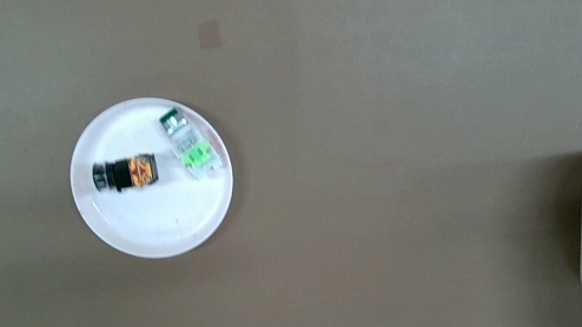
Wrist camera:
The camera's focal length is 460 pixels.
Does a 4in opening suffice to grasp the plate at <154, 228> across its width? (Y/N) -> N.
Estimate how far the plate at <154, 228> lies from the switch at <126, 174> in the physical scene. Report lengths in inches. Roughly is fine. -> About 3in.
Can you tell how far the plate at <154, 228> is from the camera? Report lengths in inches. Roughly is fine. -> The depth is 22in.
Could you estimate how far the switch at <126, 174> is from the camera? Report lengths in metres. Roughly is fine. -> The camera is 0.51m from the switch at <126, 174>.
